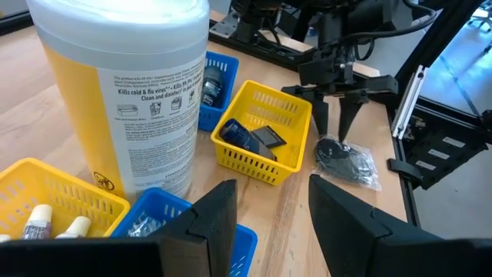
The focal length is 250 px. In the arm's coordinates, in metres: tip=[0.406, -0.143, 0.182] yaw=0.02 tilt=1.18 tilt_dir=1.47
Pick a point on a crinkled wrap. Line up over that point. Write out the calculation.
Crinkled wrap: at (350, 160)
Going straight down, the gripper lands: below the picture
Offset right in the picture ≈ 0.202 m
Offset up in the picture ≈ 0.200 m
Picture right, in the arm's axes = (cos(yaw), sin(yaw)) = (cos(0.02), sin(0.02)) = (1.000, 0.020)
Picture up, in the arm's axes = (-sin(yaw), cos(yaw)) = (-0.020, 1.000)
Move = offset right × picture right + offset up × picture up = 0.202 × (1.000, 0.020) + 0.200 × (-0.020, 1.000) = (0.198, 0.204) m
Target = tip + move = (0.406, -0.143) + (0.198, 0.204) = (0.604, 0.061) m
Length of the move = √(0.198² + 0.204²) = 0.284 m
Lined up already (within 0.02 m)? 0.284 ≥ 0.02, so no
